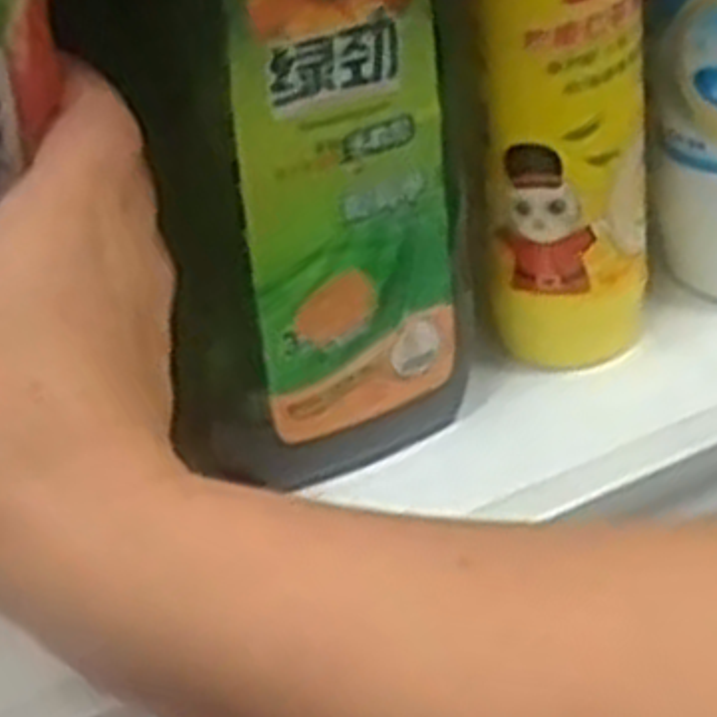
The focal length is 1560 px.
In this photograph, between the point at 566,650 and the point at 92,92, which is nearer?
the point at 566,650

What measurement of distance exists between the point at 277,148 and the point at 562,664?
6.71 inches

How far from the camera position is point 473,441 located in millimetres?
495

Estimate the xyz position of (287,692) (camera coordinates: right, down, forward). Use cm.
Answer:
(-1.4, 6.5, 30.7)

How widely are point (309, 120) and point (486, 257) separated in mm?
117

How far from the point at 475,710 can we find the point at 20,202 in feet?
0.513

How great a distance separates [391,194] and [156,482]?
142 mm

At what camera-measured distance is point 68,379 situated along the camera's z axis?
12.87 inches

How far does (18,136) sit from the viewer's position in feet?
1.252

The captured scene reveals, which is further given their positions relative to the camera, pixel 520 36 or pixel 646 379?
pixel 646 379

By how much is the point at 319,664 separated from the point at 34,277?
0.105m

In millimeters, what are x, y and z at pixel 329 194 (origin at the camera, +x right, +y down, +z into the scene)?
(-8, -45, 424)

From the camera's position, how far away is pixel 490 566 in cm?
31.0

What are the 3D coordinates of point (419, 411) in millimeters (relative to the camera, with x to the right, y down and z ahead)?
(19, 16, 478)

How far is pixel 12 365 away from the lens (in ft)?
1.061

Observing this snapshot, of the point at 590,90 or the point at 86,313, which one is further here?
the point at 590,90

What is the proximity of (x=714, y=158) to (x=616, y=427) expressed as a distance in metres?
0.093

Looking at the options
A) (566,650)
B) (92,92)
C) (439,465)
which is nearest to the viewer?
(566,650)

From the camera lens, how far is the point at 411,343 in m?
0.459

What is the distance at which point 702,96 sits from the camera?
1.615ft

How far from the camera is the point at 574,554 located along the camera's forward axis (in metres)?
0.311

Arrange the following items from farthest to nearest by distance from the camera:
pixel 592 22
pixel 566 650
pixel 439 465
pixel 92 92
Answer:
1. pixel 439 465
2. pixel 592 22
3. pixel 92 92
4. pixel 566 650

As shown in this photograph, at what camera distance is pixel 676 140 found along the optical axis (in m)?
0.503
